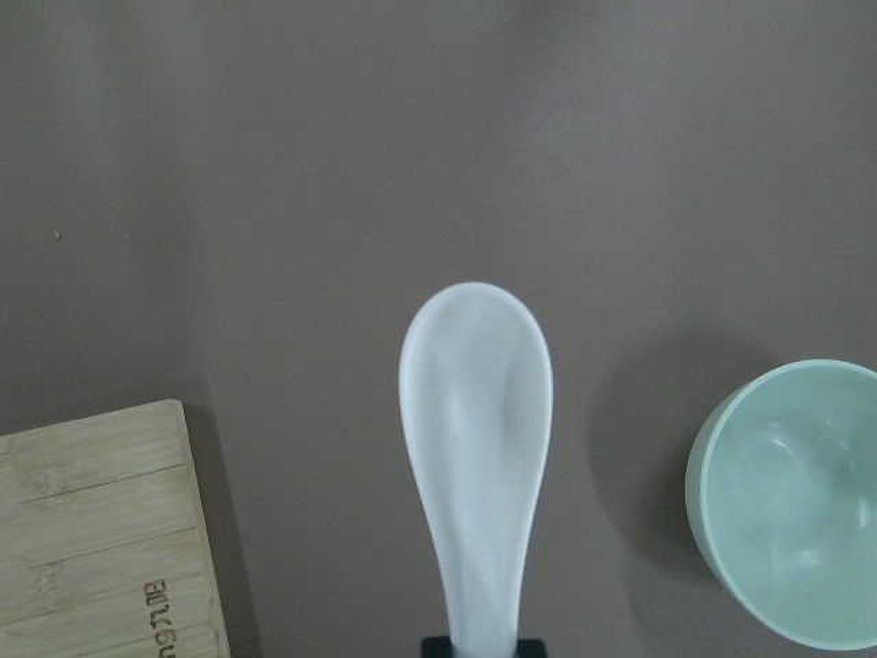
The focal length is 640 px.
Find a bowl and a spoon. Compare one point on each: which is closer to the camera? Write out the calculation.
Bowl: pixel (781, 476), depth ≈ 35.0 cm
Spoon: pixel (476, 362), depth ≈ 16.9 cm
Comparison: 16.9 < 35.0
Closer to the camera: spoon
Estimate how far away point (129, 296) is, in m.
0.34
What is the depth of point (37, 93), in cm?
35.0
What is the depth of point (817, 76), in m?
0.40
